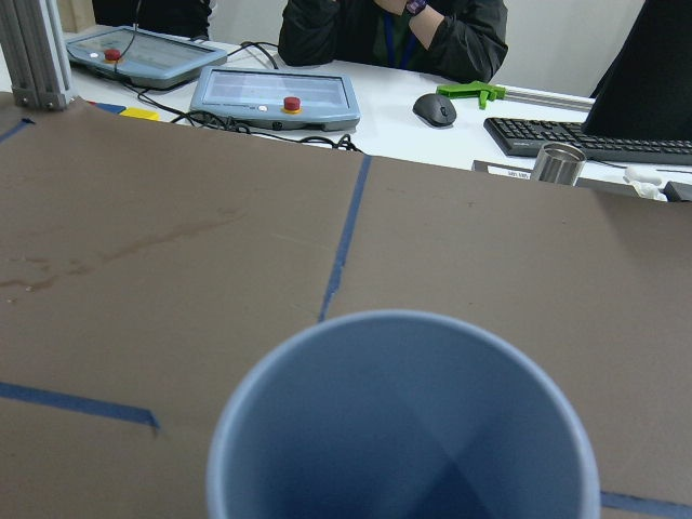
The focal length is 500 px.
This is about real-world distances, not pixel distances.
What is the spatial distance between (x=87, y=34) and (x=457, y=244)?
1067mm

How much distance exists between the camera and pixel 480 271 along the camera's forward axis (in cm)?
45.6

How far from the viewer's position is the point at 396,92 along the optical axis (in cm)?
109.0

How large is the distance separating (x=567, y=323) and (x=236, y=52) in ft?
3.240

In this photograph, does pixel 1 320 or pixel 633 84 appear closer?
pixel 1 320

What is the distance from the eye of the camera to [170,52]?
1034 mm

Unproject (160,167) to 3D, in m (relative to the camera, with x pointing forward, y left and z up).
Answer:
(0.540, 0.202, 0.098)

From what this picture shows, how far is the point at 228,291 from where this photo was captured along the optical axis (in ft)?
1.311

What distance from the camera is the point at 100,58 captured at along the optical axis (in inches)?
37.85

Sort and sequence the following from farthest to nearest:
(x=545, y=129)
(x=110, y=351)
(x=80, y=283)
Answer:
1. (x=545, y=129)
2. (x=80, y=283)
3. (x=110, y=351)

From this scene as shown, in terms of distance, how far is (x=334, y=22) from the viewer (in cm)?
110.9

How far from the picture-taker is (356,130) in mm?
910

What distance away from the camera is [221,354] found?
1.146 feet

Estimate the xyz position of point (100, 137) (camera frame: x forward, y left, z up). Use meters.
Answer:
(0.574, 0.284, 0.138)

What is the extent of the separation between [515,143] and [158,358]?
0.755 metres

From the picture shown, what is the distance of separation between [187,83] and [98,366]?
31.13 inches

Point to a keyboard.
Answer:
(584, 138)

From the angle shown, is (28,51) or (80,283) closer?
(80,283)

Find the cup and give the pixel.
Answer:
(400,433)
